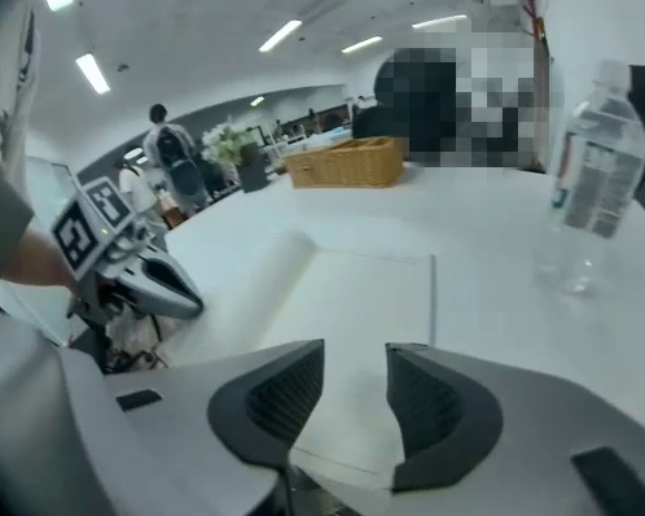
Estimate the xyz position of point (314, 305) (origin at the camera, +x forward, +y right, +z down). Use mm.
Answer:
(206, -9, 50)

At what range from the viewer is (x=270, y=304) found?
0.224 m

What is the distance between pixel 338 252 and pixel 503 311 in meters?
0.198

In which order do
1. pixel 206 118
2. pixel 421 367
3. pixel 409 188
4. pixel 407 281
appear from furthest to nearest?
pixel 206 118 > pixel 409 188 > pixel 407 281 > pixel 421 367

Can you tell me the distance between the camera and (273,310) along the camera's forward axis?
0.219m

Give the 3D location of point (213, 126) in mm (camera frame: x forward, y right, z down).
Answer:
(3881, -2705, -3000)

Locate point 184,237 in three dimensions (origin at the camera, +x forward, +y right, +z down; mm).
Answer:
(523, -400, -52)

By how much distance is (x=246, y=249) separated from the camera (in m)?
0.348

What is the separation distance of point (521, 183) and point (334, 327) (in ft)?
1.430

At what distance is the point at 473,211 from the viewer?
0.233 m

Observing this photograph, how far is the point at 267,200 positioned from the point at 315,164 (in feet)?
0.585

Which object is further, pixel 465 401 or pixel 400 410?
pixel 400 410

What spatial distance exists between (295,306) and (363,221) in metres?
0.171

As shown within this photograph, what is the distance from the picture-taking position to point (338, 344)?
16.4cm

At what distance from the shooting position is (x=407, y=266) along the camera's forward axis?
0.203m

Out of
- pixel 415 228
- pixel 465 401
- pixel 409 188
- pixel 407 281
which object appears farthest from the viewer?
pixel 409 188

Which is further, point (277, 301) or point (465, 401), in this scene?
point (277, 301)

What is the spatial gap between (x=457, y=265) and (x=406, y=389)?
0.153 m

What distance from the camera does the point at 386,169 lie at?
35.6 cm

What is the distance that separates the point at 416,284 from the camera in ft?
0.594

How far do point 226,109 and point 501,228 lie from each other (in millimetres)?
5592

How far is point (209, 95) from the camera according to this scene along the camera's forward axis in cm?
326.0
